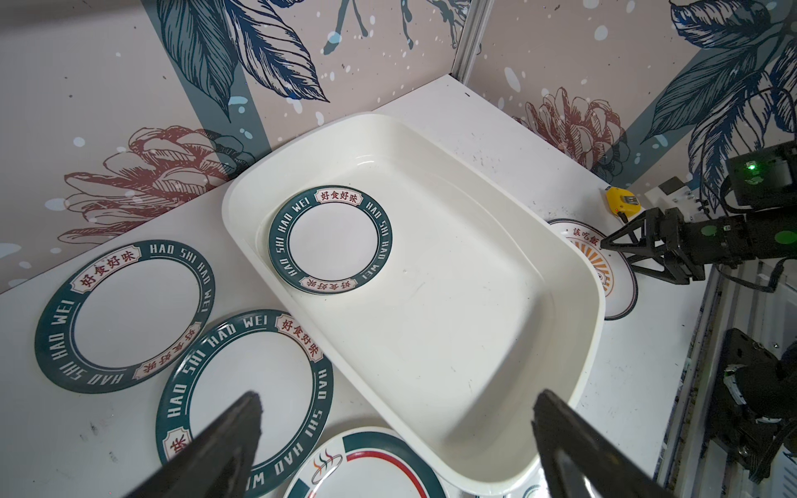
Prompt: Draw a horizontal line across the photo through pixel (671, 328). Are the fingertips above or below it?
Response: below

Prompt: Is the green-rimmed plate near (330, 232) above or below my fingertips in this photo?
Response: above

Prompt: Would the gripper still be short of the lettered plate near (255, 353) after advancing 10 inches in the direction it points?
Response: no

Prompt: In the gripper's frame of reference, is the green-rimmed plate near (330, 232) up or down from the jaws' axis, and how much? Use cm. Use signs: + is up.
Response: -9.5

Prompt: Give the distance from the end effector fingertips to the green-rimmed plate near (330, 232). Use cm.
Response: 36.2

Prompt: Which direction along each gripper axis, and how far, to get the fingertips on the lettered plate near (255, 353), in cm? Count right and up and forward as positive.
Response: [-17.3, -18.1, 18.8]

